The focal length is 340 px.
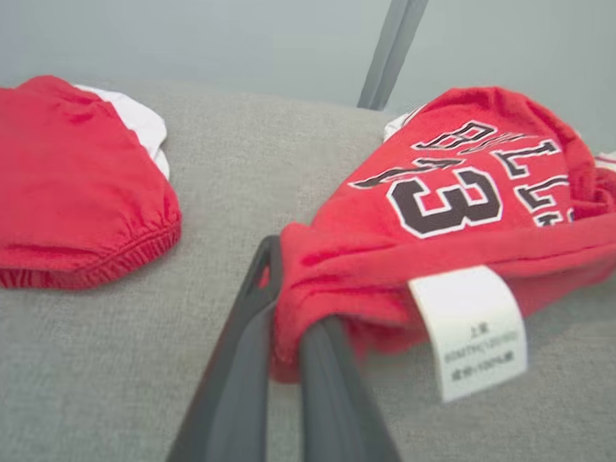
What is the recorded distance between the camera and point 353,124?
0.392 meters

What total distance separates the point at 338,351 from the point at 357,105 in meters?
0.754

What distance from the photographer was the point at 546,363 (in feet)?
0.730

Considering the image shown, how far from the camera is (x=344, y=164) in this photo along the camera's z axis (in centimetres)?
31.8

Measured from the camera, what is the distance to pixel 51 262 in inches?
6.13

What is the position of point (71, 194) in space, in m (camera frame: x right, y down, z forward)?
(-0.133, -0.020, 0.176)

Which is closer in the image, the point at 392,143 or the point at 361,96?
the point at 392,143

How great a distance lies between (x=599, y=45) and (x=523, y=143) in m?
0.684

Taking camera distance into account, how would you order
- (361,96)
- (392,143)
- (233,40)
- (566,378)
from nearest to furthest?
(566,378) < (392,143) < (233,40) < (361,96)

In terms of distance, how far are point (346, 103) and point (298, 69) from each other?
0.128 metres

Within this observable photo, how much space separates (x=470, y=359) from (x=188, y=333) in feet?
0.474

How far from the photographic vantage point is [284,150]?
0.315 m

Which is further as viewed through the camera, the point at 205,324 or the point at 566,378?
the point at 566,378

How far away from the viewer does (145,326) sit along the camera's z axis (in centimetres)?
17.7

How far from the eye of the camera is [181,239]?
218mm

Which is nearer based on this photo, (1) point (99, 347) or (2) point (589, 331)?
(1) point (99, 347)

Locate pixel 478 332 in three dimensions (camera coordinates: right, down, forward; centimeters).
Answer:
(4.2, 2.5, 8.7)

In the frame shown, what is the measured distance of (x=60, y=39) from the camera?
0.599 metres

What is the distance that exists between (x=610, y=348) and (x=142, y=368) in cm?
30.2

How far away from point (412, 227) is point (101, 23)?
715 mm

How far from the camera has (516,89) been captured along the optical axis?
76.3cm

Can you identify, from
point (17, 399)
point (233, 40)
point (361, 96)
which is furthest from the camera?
point (361, 96)

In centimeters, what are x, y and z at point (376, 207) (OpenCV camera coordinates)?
(4.2, -1.5, 21.3)
